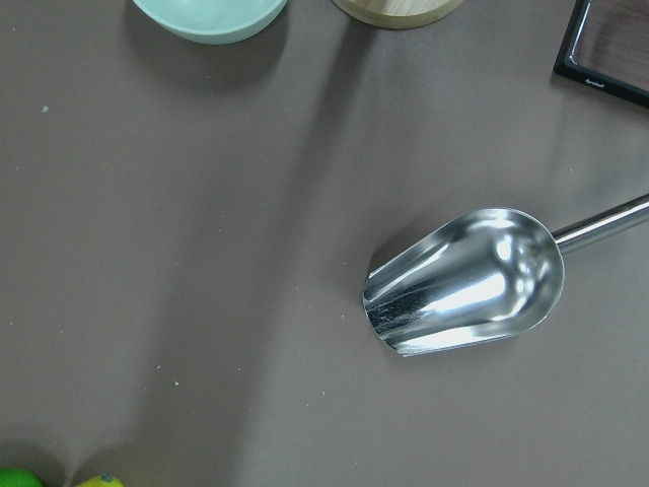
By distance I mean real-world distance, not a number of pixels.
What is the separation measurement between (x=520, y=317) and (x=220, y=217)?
0.814ft

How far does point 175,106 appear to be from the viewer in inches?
15.12

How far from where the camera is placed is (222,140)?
1.259 ft

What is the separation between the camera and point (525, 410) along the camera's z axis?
382mm

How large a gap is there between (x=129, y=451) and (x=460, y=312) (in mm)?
285

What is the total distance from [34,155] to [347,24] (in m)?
0.277

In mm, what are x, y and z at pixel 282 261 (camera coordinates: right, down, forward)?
(-35, 16, 382)

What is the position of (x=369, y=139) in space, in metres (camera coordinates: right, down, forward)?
(0.036, -0.085, 0.387)

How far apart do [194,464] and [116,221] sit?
20.5cm

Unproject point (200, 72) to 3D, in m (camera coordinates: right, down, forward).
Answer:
(-0.103, -0.139, 0.385)

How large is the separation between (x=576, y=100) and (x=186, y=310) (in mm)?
366

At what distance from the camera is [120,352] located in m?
0.376

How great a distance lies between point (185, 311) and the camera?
379 mm

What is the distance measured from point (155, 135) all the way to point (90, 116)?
5.5 cm

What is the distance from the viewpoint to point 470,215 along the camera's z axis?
0.355m

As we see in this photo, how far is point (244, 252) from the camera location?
38.1 cm

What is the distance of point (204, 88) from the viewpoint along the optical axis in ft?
1.263

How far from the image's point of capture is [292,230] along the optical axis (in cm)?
38.3
